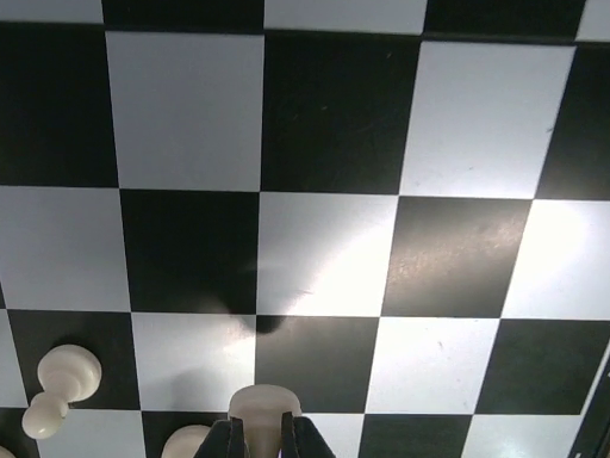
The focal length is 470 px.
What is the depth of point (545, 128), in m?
0.100
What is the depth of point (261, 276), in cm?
11.4
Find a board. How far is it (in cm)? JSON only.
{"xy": [355, 198], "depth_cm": 10.6}
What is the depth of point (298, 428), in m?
0.083
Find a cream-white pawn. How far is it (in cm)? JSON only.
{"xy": [69, 371], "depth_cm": 11.7}
